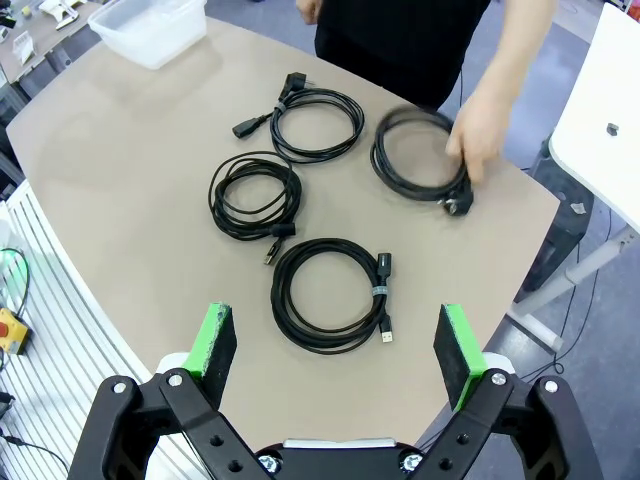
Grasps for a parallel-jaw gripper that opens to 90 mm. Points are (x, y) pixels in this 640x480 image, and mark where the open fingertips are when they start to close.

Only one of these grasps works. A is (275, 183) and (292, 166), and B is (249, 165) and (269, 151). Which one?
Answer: A

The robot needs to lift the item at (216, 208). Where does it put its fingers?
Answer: [[223, 249], [249, 212]]

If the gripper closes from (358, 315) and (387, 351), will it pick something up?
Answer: Yes

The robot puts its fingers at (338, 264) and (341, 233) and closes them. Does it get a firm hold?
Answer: Yes

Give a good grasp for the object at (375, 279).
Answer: [[353, 308], [399, 307]]

